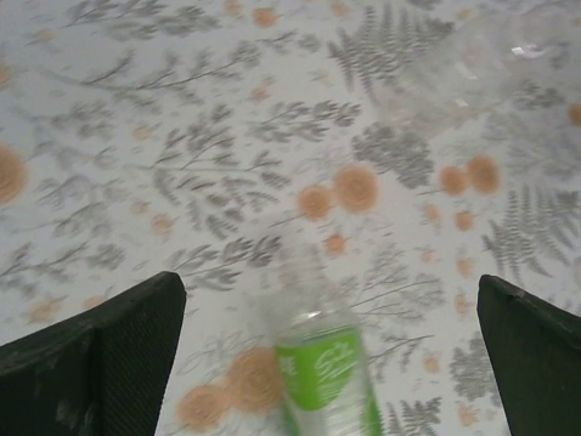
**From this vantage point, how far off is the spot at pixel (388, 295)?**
about 16 inches

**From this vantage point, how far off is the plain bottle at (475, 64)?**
about 19 inches

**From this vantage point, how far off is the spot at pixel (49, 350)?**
about 4 inches

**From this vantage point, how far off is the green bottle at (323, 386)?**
about 12 inches

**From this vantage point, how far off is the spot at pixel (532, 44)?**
about 21 inches

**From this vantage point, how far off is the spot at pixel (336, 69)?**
about 16 inches

